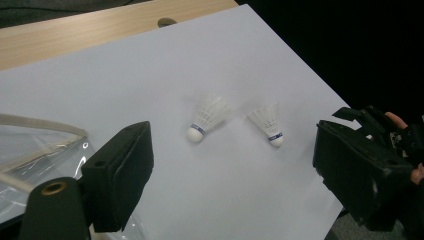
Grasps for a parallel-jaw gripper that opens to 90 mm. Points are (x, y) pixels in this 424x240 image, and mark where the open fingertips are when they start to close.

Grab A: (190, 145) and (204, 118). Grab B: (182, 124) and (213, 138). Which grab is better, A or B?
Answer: B

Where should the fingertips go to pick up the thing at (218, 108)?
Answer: [[189, 97], [233, 124]]

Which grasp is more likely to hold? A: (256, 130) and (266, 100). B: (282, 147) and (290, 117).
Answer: A

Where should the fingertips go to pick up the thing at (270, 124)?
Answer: [[258, 134], [282, 126]]

